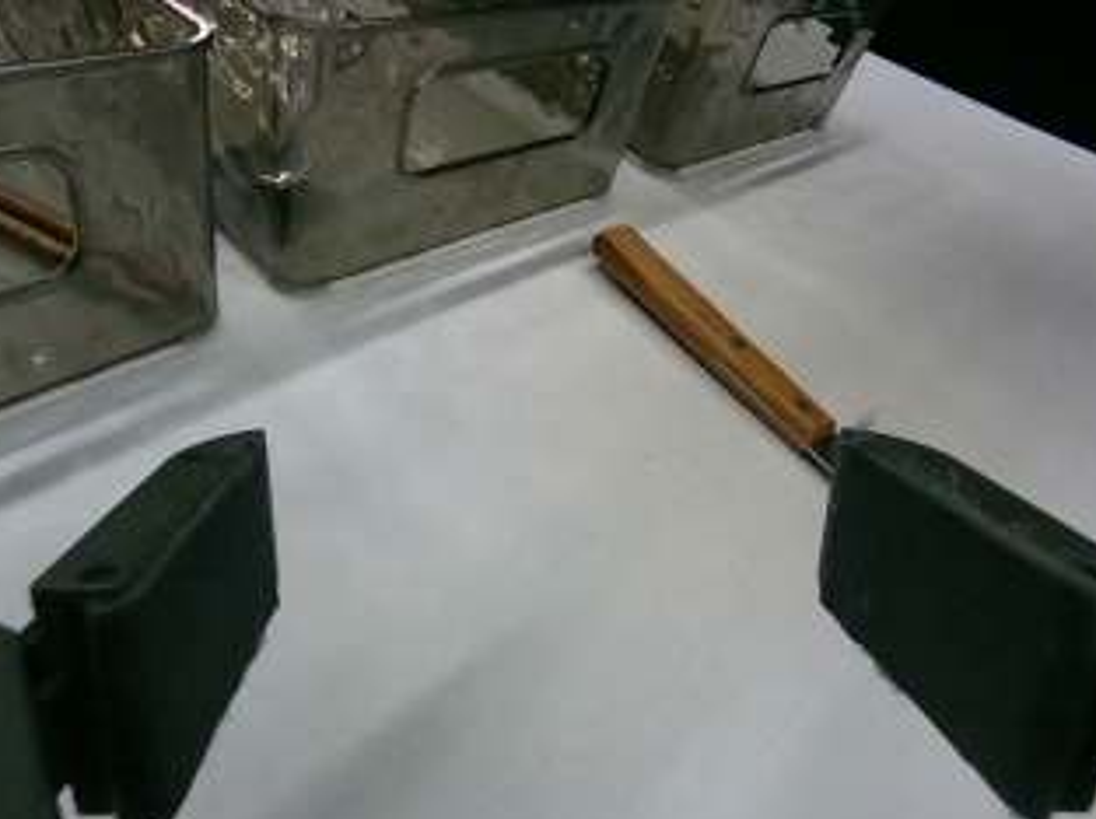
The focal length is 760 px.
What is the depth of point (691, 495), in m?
0.20
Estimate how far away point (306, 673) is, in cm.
14.6
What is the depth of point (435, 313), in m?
0.23
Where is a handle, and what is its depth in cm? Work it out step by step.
Location: (632, 260)
Edge pixels: (600, 232), (818, 440)
Size in the image = √((818 - 600)² + (440 - 232)²) = 301 px
Actual size ≈ 9.6 cm
Distance from the camera = focal length · actual size / size in the image = 760 · 9.6 / 301 = 24.2 cm
